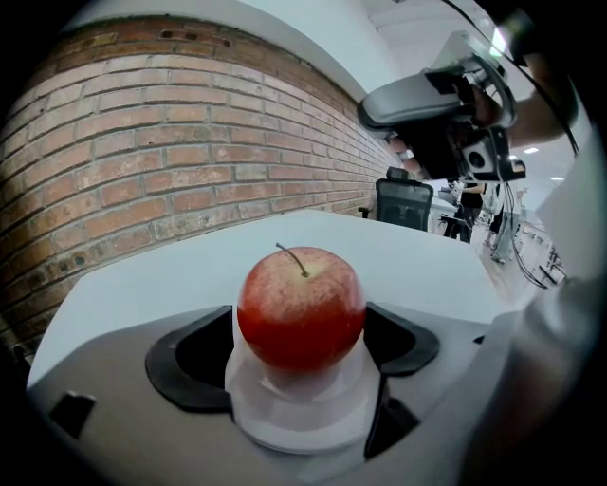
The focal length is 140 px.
Operator: Estimate depth: point (327, 176). In inches, please. Use a full sentence.
Robot: The distance between the lens and point (327, 176) is 27 inches.
Operator: Which is nearer to the camera, would you say: point (303, 136) or point (307, 361)? Use a full sentence.
Robot: Of point (303, 136) and point (307, 361), the one in front from the camera's view is point (307, 361).
Operator: I need to know: is point (408, 238) nearer the camera than point (343, 109) is? Answer yes or no.
Robot: yes
Operator: What distance separates point (227, 236) from the camera in inches? Use a full sentence.
Robot: The camera is separated from point (227, 236) by 13 inches.
Operator: depth of point (349, 234)
In inches, please. Use a full sentence.
Robot: Point (349, 234) sits 13 inches from the camera.
Operator: Checking: how far is point (349, 234) from point (307, 361) in inches? Use a full sentence.
Robot: Point (307, 361) lies at a distance from point (349, 234) of about 11 inches.
